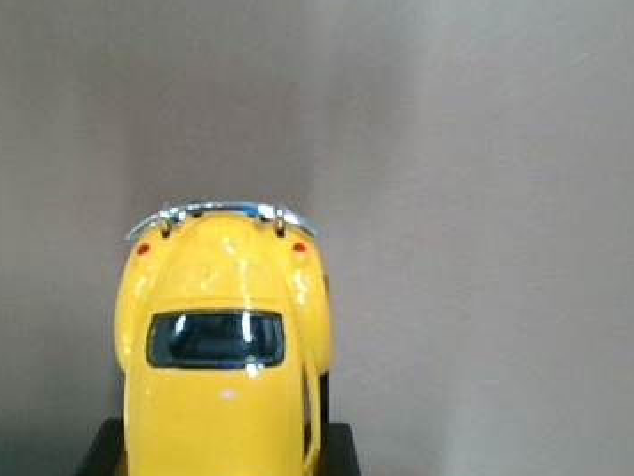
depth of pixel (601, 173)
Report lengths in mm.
216 millimeters

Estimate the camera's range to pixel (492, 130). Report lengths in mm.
213 millimeters

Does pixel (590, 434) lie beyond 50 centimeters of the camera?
no

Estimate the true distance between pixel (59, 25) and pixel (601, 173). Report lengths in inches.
6.8 inches

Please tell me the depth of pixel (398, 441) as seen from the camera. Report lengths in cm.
23.1 centimeters

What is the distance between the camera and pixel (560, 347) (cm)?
22.6 centimeters

